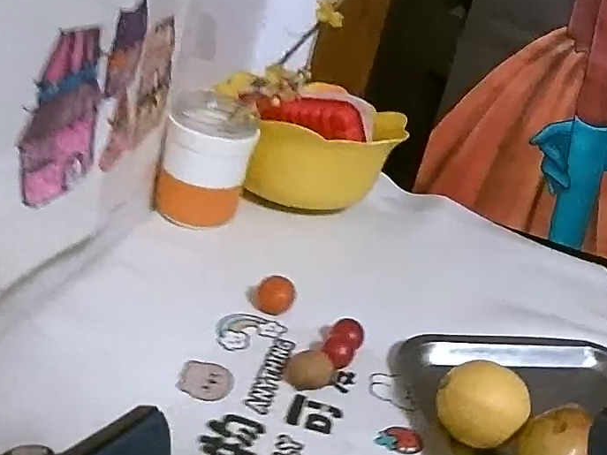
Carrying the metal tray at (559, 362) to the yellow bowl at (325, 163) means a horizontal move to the left in the frame.
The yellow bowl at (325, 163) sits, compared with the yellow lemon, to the left in the photo.
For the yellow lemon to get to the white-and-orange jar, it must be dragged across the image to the left.
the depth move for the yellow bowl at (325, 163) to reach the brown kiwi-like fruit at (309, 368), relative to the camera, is closer
